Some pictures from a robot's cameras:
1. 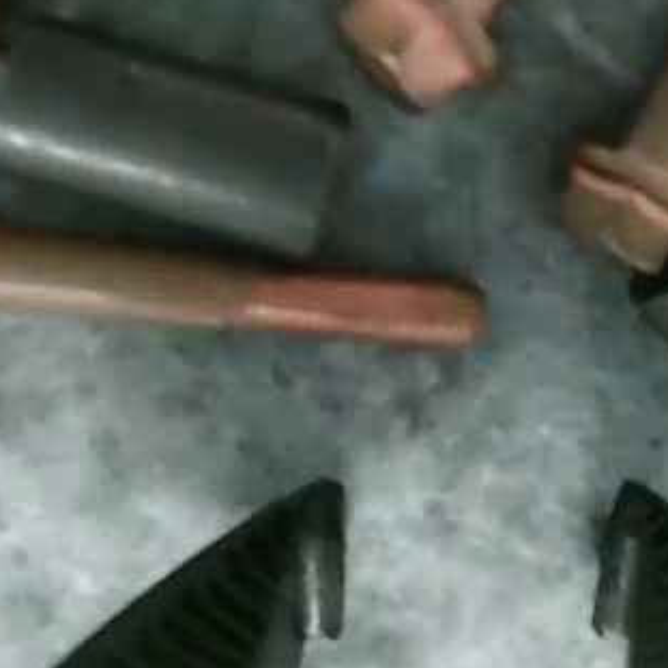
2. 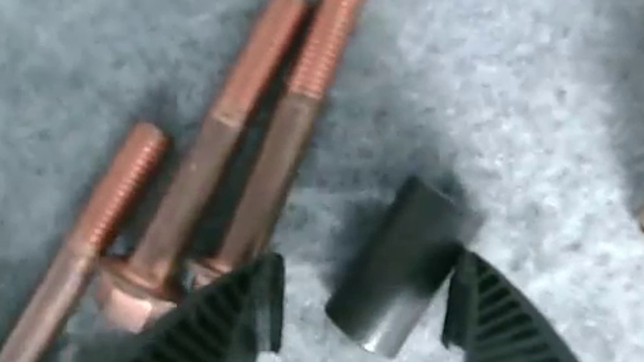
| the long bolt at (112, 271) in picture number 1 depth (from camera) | 11.0 centimetres |
